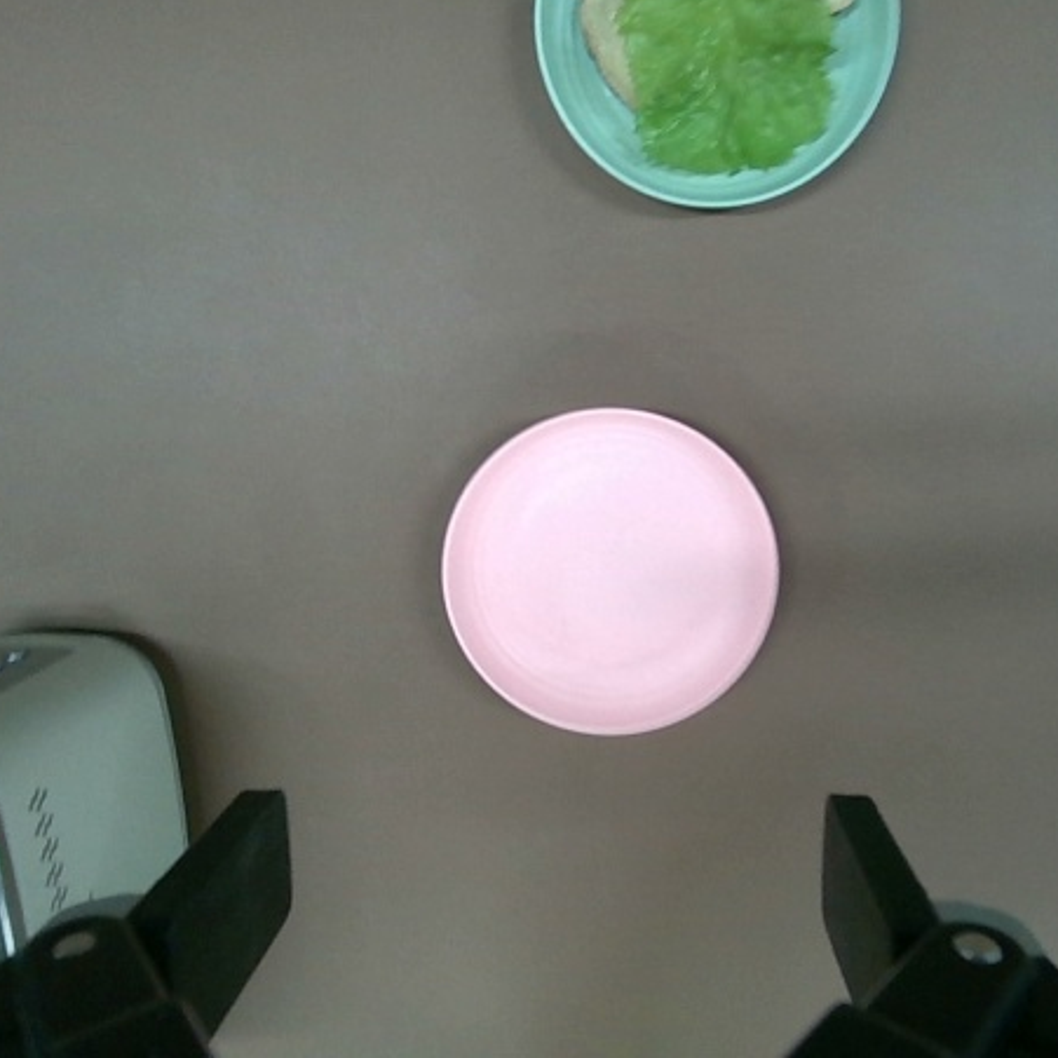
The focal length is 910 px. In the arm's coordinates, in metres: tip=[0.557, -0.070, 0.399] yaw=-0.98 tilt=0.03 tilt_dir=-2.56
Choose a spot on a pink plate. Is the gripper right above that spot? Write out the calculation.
Pink plate: at (611, 571)
Where the gripper would land: (596, 529)
Offset right in the image ≈ 0.009 m
Offset up in the image ≈ -0.026 m
Image right, in the arm's axes = (cos(yaw), sin(yaw)) = (cos(-0.98), sin(-0.98)) = (0.557, -0.830)
Image up, in the arm's axes = (-sin(yaw), cos(yaw)) = (0.830, 0.557)
Move = offset right * image right + offset up * image up = 0.009 * (0.557, -0.830) + (-0.026) * (0.830, 0.557) = (-0.017, -0.022) m
Target = tip + move = (0.557, -0.070) + (-0.017, -0.022) = (0.540, -0.092) m
Distance to move = sqrt((-0.017)^2 + (-0.022)^2) = 0.028 m
Lined up (within 0.02 m)? 0.028 >= 0.02, so no
